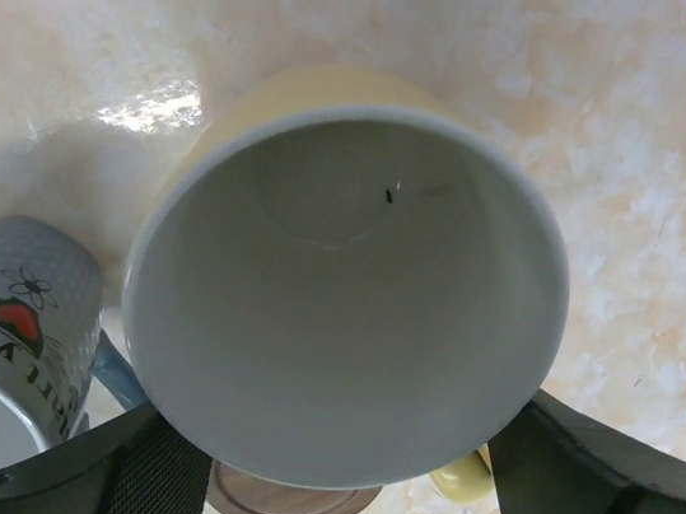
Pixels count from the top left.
[INFO] the brown coaster at pixel column 273, row 508 distance along gripper axis: 1.5 cm
[INFO] L/R offset to the brown coaster at pixel column 273, row 508: left 3.8 cm
